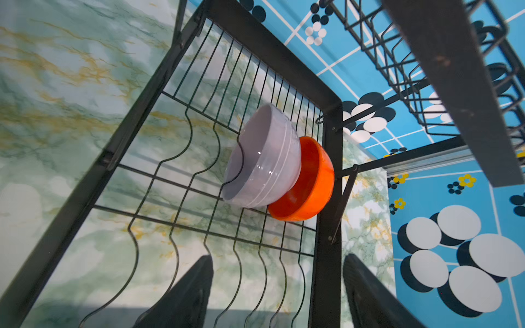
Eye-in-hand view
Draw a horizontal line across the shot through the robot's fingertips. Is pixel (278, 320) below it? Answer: Yes.
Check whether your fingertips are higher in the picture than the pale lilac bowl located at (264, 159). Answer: No.
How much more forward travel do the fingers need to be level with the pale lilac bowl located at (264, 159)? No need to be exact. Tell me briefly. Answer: About 9 cm, forward only.
